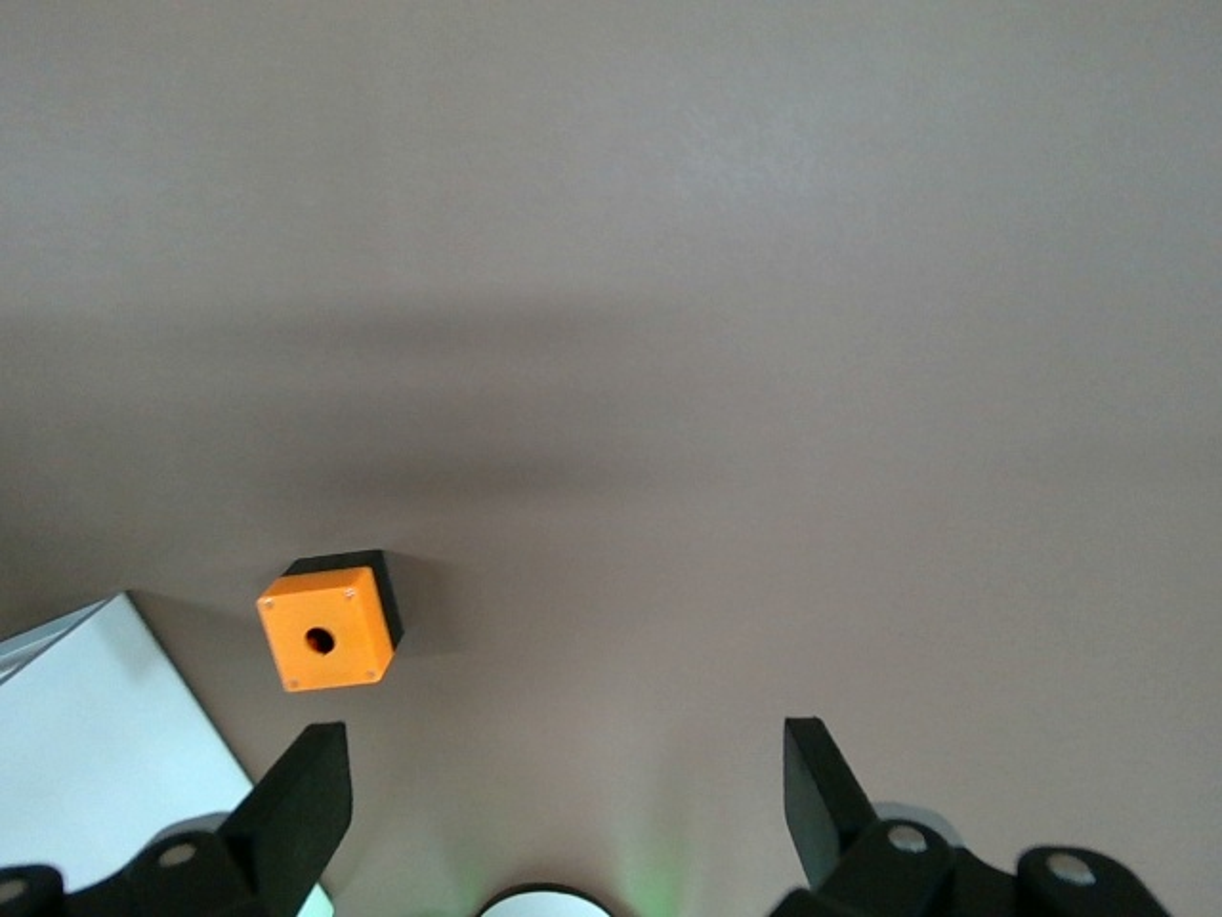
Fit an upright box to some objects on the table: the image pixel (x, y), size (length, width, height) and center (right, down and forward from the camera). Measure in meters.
1. orange and black box: [333, 619], [0.083, 0.078, 0.063], [-0.202, 0.114, 0.547] m

